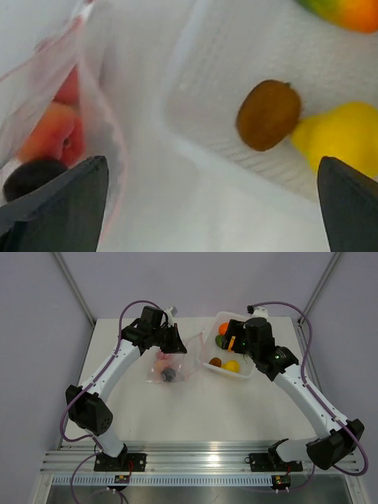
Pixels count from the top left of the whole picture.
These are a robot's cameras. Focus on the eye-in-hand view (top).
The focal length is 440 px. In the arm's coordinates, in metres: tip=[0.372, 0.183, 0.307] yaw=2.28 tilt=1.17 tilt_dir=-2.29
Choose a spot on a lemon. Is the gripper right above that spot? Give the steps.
Lemon: pixel (346, 138)
Spot straight below the gripper: (300, 203)
Gap right in the image ≈ 0.036 m
Gap up in the image ≈ 0.052 m
Image right, in the arm's axes = (cos(yaw), sin(yaw)) = (cos(2.28), sin(2.28)) = (-0.651, 0.759)
Image up, in the arm's axes = (-sin(yaw), cos(yaw)) = (-0.759, -0.651)
Move = gap right * image right + gap up * image up = 0.036 * (-0.651, 0.759) + 0.052 * (-0.759, -0.651) = (-0.063, -0.007) m
Target = tip + move = (0.372, 0.183) + (-0.063, -0.007) = (0.309, 0.176) m
Distance to move = sqrt((-0.063)^2 + (-0.007)^2) = 0.063 m
Lined up (within 0.02 m)? 0.063 >= 0.02, so no
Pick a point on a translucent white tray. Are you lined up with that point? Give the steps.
Translucent white tray: pixel (301, 62)
Spot straight below the gripper: (300, 203)
Gap right in the image ≈ -0.004 m
Gap up in the image ≈ 0.149 m
Image right, in the arm's axes = (cos(yaw), sin(yaw)) = (cos(2.28), sin(2.28)) = (-0.651, 0.759)
Image up, in the arm's axes = (-sin(yaw), cos(yaw)) = (-0.759, -0.651)
Move = gap right * image right + gap up * image up = -0.004 * (-0.651, 0.759) + 0.149 * (-0.759, -0.651) = (-0.110, -0.100) m
Target = tip + move = (0.372, 0.183) + (-0.110, -0.100) = (0.262, 0.083) m
Distance to move = sqrt((-0.110)^2 + (-0.100)^2) = 0.149 m
Lined up (within 0.02 m)? 0.149 >= 0.02, so no
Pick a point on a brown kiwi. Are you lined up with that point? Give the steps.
Brown kiwi: pixel (267, 114)
Spot straight below the gripper: (300, 203)
Gap right in the image ≈ -0.031 m
Gap up in the image ≈ 0.082 m
Image right, in the arm's axes = (cos(yaw), sin(yaw)) = (cos(2.28), sin(2.28)) = (-0.651, 0.759)
Image up, in the arm's axes = (-sin(yaw), cos(yaw)) = (-0.759, -0.651)
Move = gap right * image right + gap up * image up = -0.031 * (-0.651, 0.759) + 0.082 * (-0.759, -0.651) = (-0.042, -0.077) m
Target = tip + move = (0.372, 0.183) + (-0.042, -0.077) = (0.330, 0.106) m
Distance to move = sqrt((-0.042)^2 + (-0.077)^2) = 0.088 m
Lined up (within 0.02 m)? 0.088 >= 0.02, so no
